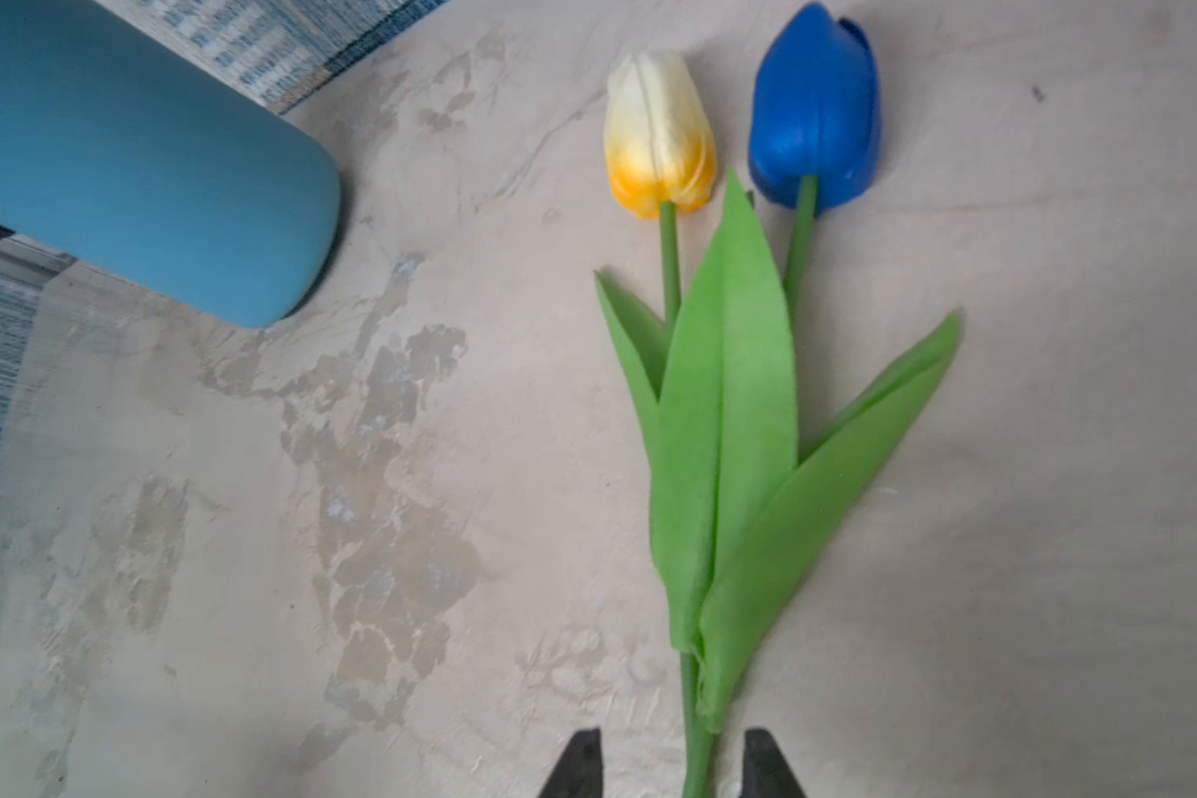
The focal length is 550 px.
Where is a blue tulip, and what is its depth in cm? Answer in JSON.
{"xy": [817, 80], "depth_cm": 13.4}
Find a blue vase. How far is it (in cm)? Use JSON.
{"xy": [76, 134], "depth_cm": 19.8}
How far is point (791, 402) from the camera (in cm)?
13.0
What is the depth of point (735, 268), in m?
0.137
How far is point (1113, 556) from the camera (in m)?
0.109
